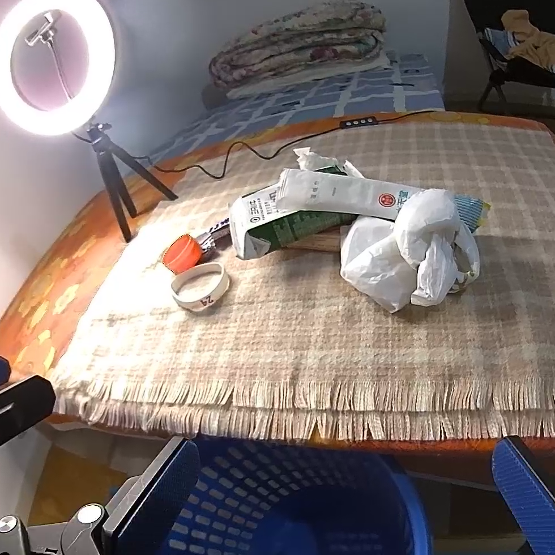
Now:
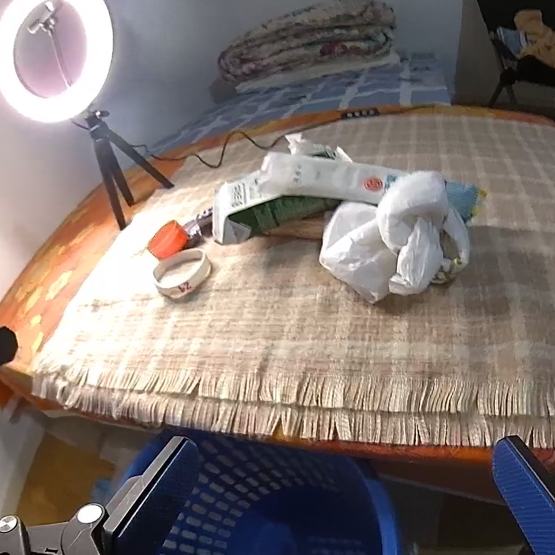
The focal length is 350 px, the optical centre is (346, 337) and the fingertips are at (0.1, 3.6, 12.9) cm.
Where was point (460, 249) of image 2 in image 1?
[471, 262]
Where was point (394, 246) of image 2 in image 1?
[413, 261]
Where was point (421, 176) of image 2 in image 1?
[434, 194]
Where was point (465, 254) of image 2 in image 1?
[476, 266]
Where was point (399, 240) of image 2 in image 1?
[418, 256]
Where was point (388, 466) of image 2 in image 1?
[412, 461]
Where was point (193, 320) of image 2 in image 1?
[218, 333]
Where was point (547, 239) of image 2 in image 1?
[547, 247]
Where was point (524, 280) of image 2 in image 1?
[528, 287]
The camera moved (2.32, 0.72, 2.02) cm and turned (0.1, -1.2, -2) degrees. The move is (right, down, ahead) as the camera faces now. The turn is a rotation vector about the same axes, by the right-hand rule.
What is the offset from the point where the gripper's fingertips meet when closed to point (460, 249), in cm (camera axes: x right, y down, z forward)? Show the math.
Match in image 1: (471, 262)
Lens distortion: too large to triangulate
Estimated depth ~ 21.6 cm
Right of the camera ~ 7.5 cm
Down from the camera ~ -5.8 cm
Offset = (right, down, depth) - fingertips = (7.5, -5.8, 21.6) - (0.1, 3.6, 12.9) = (7.4, -9.4, 8.7) cm
Is that point where the fingertips would close? no
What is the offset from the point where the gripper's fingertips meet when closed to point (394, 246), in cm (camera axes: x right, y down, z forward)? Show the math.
Match in image 1: (413, 261)
Lens distortion: small
Corrected for the turn = (413, 261) rotated by (-0.1, 1.2, 2) degrees = (423, 264)
Disparity in x = 423 - 394 = 29 px
Pixels from centre = 423 - 346 = 77 px
Depth = (focal length * move right - pixels from centre * move ahead) / disparity = (350 * 2.32 - 77 * 2.02) / 29 = (812 - 155.54) / 29 = 656.46 / 29 = 22.6 cm
Right of the camera ~ 3.2 cm
Down from the camera ~ -6.1 cm
Offset = (right, down, depth) - fingertips = (3.2, -6.1, 22.6) - (0.1, 3.6, 12.9) = (3.1, -9.7, 9.7) cm
Is that point where the fingertips would close? no
